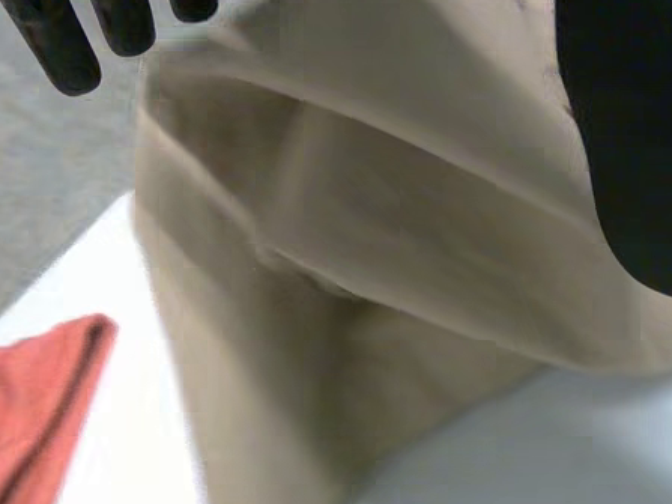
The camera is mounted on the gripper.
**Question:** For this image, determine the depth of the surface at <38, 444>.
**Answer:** 34.6 cm

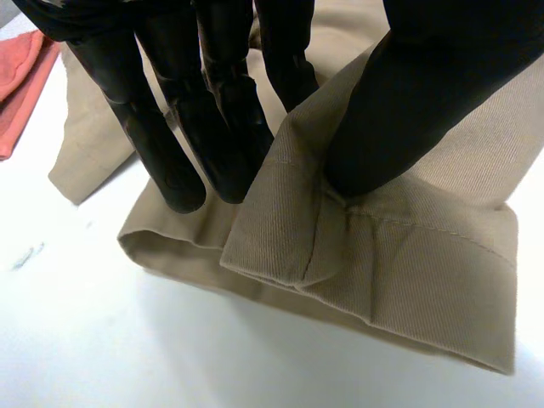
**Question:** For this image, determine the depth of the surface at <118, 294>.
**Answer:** 18.1 cm

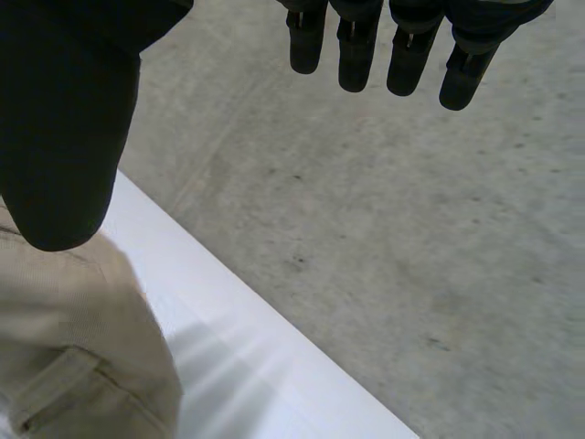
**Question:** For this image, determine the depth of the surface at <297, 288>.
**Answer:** 51.2 cm

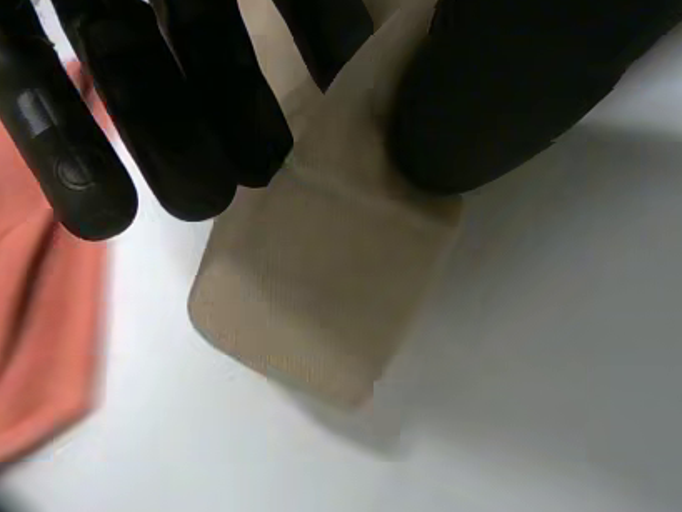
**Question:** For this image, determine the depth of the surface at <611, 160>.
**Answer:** 13.2 cm

